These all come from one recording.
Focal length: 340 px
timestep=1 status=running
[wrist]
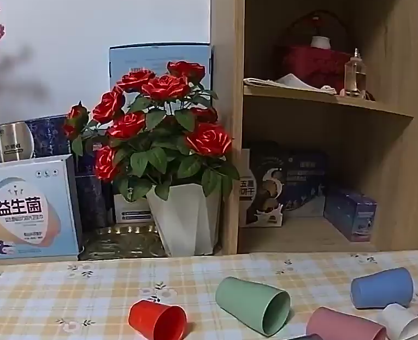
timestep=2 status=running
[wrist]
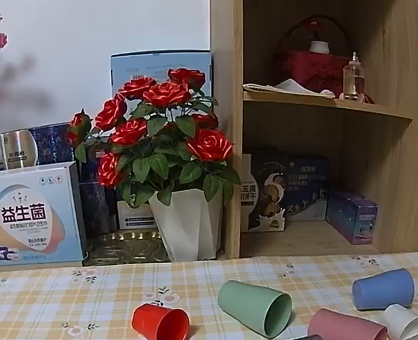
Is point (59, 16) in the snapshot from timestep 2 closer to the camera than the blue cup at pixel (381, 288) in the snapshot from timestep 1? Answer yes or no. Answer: No
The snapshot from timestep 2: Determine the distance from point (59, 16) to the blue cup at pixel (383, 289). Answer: 1103 mm
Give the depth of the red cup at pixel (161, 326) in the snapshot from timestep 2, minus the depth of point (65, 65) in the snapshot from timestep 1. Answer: -482 mm
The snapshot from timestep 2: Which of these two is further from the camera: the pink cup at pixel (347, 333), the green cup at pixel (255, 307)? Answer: The green cup
